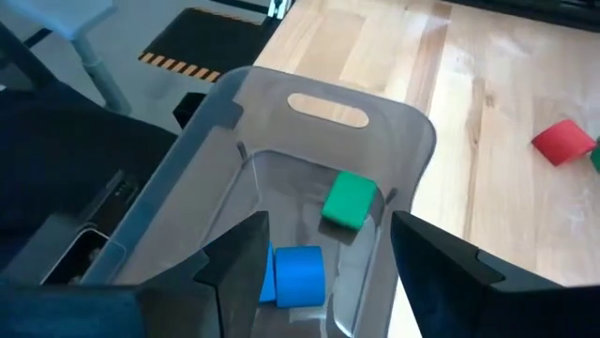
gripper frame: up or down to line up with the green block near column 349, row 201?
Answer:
down
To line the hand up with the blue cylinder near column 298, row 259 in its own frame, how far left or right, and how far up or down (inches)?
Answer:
0.5 in to the left and 2.4 in down
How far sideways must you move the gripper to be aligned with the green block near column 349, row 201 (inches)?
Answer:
0.9 in to the right
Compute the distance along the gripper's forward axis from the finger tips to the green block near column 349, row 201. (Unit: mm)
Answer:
about 95 mm
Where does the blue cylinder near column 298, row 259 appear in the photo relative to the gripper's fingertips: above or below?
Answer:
below
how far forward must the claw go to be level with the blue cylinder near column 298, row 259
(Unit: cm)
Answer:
about 6.0 cm
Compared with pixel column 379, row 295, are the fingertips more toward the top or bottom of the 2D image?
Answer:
top
